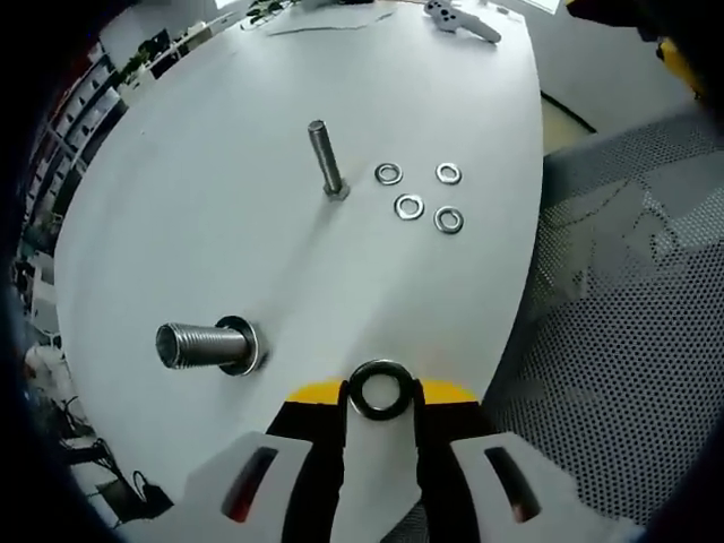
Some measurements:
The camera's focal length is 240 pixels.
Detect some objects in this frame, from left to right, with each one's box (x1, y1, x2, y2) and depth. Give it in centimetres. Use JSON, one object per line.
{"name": "metal bolt", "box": [156, 317, 267, 374], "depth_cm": 10.6}
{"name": "metal bolt", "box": [308, 120, 350, 200], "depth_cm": 14.0}

